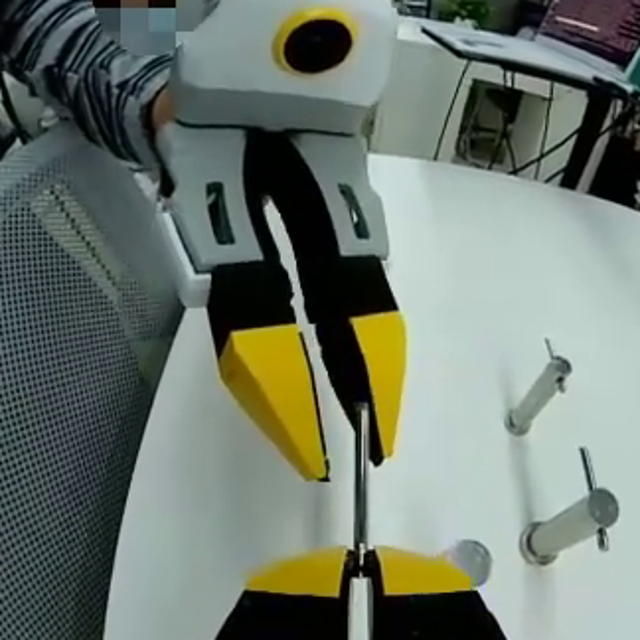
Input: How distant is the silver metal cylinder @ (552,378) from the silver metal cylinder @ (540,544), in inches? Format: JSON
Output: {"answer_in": 3.5}
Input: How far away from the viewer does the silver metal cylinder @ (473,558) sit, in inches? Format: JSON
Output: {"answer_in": 5.5}
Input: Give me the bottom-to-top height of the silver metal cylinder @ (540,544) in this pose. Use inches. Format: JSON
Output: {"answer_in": 2.6}
